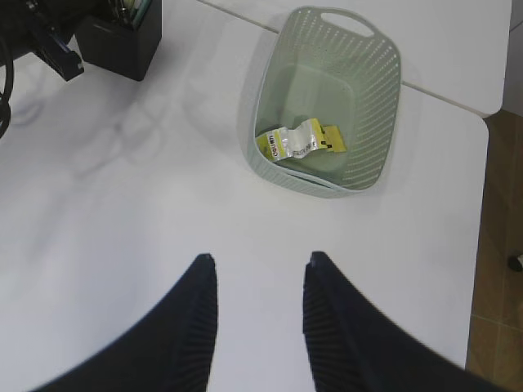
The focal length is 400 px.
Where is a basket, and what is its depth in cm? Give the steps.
Location: (337, 75)
Endpoints: (262, 86), (395, 119)
Span in pixels = √((395 − 262)² + (119 − 86)²) = 137 px
Actual span ≈ 17.0 cm
Depth = focal length × actual span / span in pixels = 400 × 17.0 / 137 = 49.6 cm
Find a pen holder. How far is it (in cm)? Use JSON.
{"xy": [115, 48], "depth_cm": 43.6}
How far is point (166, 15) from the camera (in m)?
0.527
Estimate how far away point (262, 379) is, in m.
0.433
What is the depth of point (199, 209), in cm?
46.7
